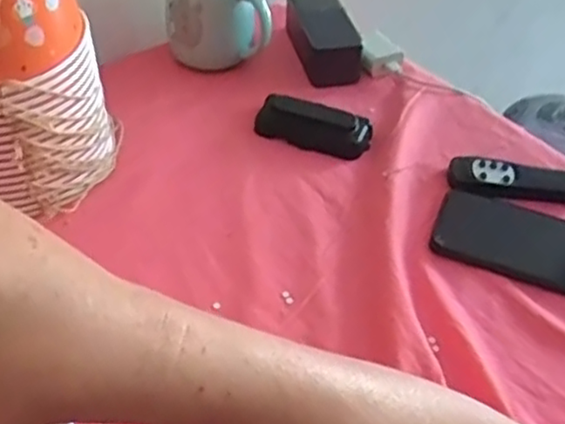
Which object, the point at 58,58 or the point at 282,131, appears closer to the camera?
the point at 58,58

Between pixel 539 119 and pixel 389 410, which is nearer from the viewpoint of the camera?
pixel 389 410

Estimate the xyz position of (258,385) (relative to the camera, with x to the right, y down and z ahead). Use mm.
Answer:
(-8, 59, 236)

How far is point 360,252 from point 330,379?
285 millimetres

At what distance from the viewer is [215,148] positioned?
64.5cm

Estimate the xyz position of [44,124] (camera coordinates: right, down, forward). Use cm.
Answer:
(-18.1, -6.6, 51.9)

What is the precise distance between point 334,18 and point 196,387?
1.824 feet

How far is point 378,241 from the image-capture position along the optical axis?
1.803ft

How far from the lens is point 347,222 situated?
58.0 centimetres

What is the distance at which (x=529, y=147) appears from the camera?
679 mm

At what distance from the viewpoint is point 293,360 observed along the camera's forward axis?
256 millimetres

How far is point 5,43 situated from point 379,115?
357 mm

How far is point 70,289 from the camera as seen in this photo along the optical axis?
0.668 feet

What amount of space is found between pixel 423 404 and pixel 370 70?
0.492 m

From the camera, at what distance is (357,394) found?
273 millimetres

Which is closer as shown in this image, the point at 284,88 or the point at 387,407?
the point at 387,407

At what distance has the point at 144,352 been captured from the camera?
21.2 cm

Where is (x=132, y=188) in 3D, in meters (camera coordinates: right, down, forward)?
(-0.132, -0.020, 0.604)

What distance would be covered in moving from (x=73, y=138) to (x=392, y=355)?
30.4 cm

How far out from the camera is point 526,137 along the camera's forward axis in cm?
68.1

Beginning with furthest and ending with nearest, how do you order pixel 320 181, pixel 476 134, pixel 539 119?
pixel 539 119 → pixel 476 134 → pixel 320 181

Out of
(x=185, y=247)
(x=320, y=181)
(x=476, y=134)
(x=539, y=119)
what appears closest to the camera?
(x=185, y=247)

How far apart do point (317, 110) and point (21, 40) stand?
28.5cm
